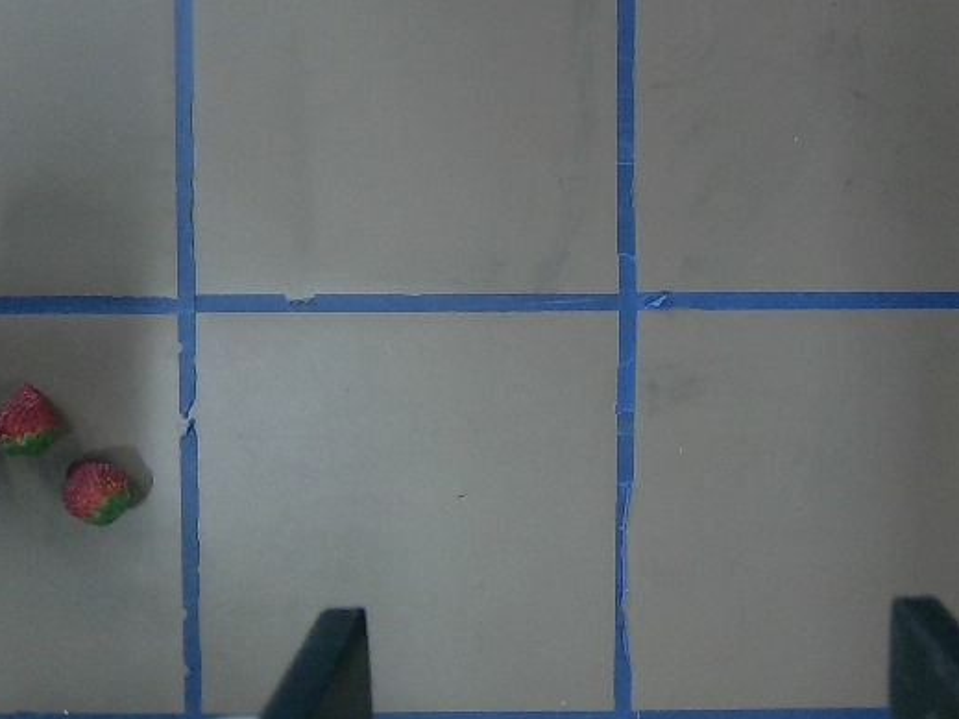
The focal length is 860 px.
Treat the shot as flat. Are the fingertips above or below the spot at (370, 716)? above
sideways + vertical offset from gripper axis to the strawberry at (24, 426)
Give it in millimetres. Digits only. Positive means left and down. (+295, +31)
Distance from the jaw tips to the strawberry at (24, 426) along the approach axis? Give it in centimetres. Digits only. 28.3
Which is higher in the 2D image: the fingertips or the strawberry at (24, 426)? the strawberry at (24, 426)
